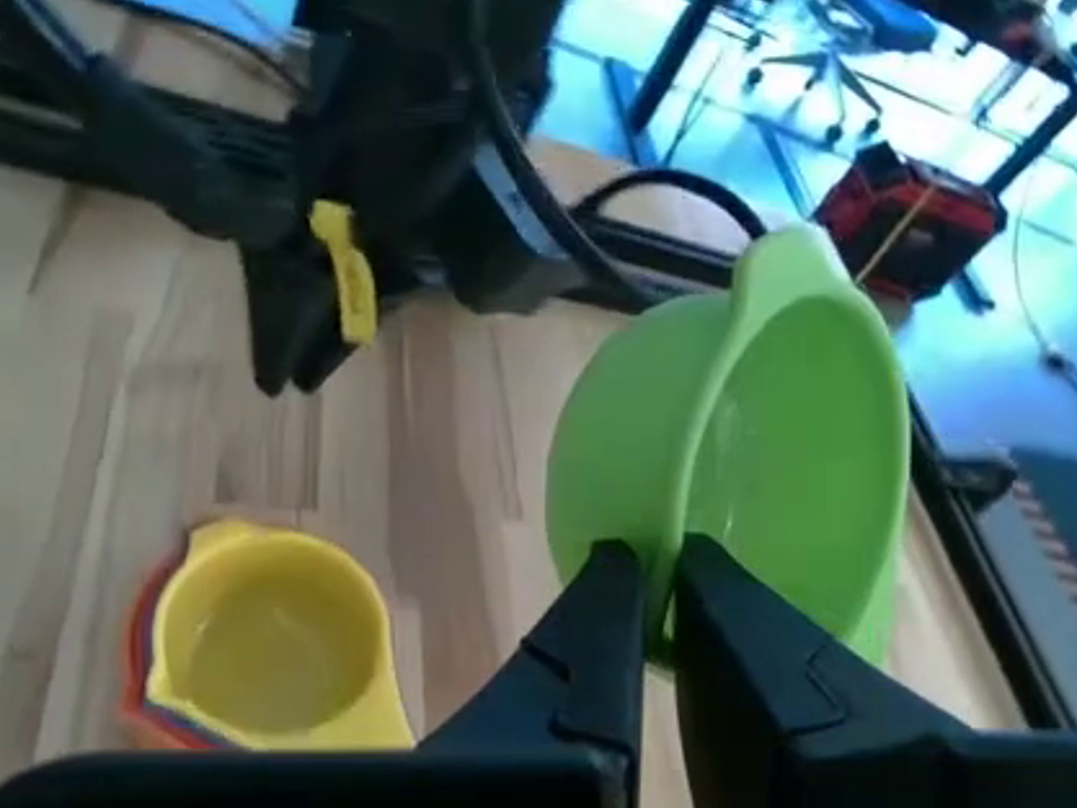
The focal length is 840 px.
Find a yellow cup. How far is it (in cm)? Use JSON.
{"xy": [267, 664], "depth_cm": 28.9}
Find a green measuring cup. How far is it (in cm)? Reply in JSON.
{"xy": [670, 468], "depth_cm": 10.5}
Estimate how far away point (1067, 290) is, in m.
3.479
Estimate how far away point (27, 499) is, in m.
0.319
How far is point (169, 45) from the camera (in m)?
0.531
